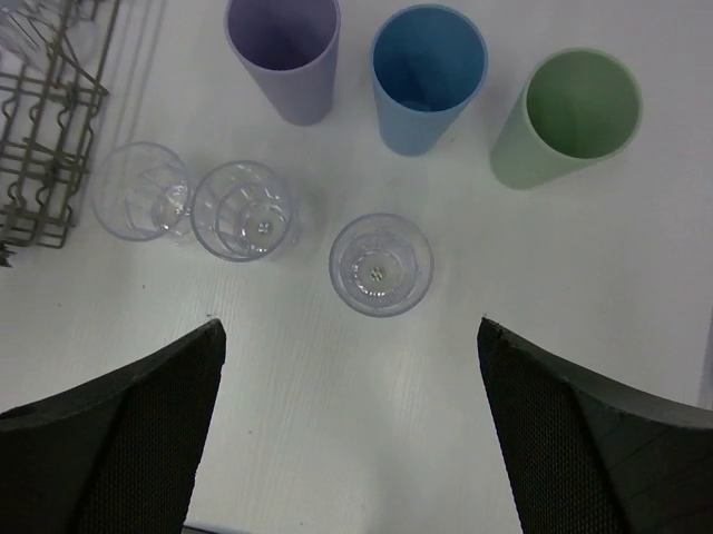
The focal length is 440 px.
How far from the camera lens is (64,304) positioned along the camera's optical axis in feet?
1.414

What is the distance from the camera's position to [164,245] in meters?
0.436

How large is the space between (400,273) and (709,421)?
0.365 m

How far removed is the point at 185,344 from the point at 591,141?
0.358 meters

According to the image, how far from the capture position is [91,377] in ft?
1.394

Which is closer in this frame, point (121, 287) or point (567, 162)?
point (567, 162)

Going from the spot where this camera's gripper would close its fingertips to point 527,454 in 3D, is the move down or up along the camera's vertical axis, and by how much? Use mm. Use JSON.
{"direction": "down", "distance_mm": 25}

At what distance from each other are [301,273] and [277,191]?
8.2 centimetres

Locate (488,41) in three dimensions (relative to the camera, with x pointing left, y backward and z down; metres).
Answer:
(-0.140, -0.451, -0.237)

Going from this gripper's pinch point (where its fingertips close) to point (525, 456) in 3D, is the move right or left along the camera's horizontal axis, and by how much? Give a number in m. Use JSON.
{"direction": "right", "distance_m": 0.044}

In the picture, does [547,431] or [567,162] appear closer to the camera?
[547,431]

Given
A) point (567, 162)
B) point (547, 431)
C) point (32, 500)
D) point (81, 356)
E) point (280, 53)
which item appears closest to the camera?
point (32, 500)

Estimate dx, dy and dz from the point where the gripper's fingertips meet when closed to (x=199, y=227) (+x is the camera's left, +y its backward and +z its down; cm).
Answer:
(12.5, -20.7, -5.4)

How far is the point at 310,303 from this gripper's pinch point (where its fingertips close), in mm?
284

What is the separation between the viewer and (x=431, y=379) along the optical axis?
16.63 inches

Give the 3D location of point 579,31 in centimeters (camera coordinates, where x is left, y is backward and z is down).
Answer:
(-23.6, -45.1, -24.8)

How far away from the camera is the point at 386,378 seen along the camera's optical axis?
423 millimetres

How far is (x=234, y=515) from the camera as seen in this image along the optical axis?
413 mm

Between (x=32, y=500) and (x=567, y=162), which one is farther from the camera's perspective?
(x=567, y=162)

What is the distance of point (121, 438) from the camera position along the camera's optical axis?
83 millimetres

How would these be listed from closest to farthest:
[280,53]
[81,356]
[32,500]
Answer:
[32,500] → [280,53] → [81,356]

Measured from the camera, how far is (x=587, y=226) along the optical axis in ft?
1.423

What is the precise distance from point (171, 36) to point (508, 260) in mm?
421

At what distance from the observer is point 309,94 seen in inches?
14.38

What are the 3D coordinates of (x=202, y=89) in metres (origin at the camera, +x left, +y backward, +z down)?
(0.158, -0.449, -0.186)

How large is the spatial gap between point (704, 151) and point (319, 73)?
1.309 ft

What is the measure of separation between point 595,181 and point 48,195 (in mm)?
554
